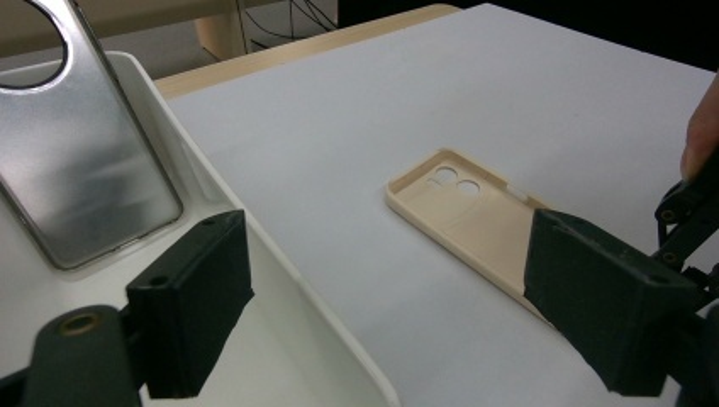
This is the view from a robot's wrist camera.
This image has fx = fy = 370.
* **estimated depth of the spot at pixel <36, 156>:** 20.8 cm
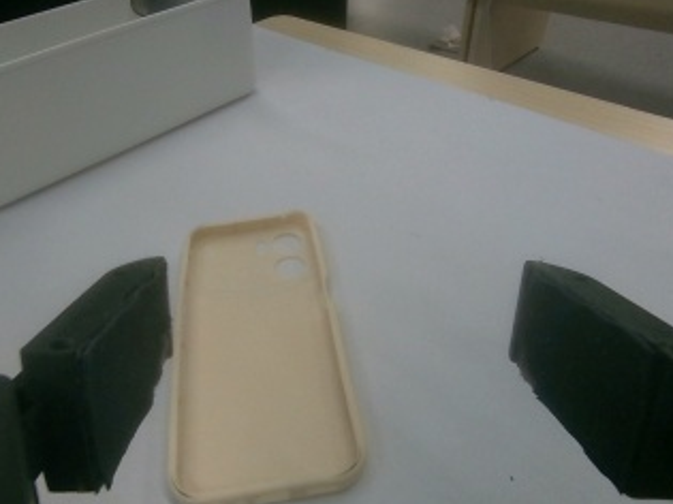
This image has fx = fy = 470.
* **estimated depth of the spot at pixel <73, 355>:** 6.0 cm
